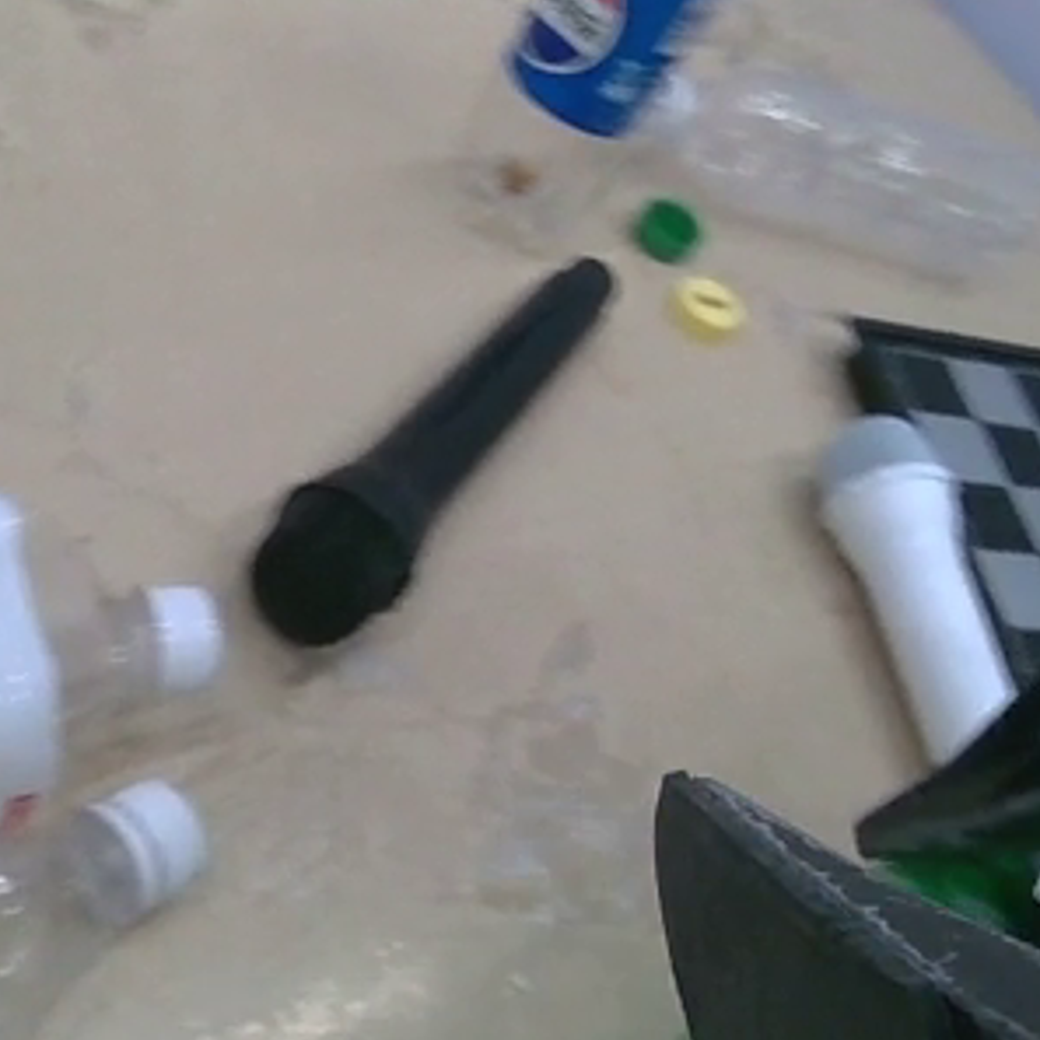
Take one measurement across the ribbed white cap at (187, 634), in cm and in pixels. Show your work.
True size ≈ 2.7 cm
Edge pixels: (181, 587), (195, 687)
Size in pixels = √((195 − 181)² + (687 − 587)²) = 101 px
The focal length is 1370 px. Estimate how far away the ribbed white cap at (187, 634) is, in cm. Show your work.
Depth = focal length × true size ÷ size in pixels = 1370 × 2.7 ÷ 101 = 36.6 cm
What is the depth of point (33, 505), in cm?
43.2
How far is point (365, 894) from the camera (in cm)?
39.8
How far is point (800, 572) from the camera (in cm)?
53.4
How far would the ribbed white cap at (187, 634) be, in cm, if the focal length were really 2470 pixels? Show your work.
Depth = focal length × true size ÷ size in pixels = 2470 × 2.7 ÷ 101 = 66.0 cm
